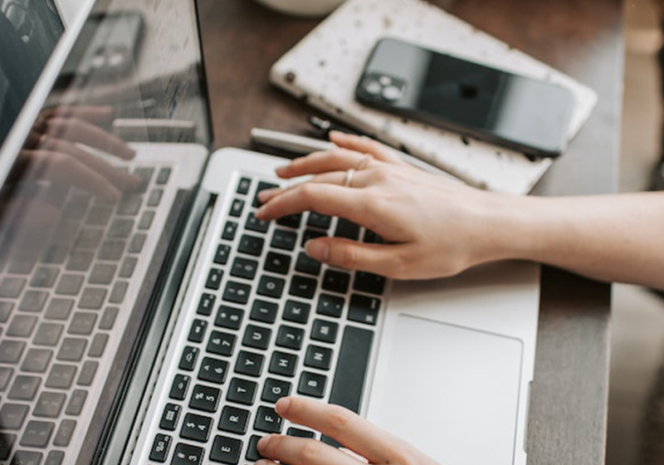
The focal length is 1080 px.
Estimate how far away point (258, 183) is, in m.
0.713
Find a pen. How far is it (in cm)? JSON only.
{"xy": [323, 144], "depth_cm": 74.0}
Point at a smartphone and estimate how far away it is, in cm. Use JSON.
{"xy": [466, 98], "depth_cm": 75.8}
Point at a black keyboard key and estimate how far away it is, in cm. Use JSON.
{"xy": [352, 368], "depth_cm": 64.6}
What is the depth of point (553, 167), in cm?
75.8
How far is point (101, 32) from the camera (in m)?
0.552
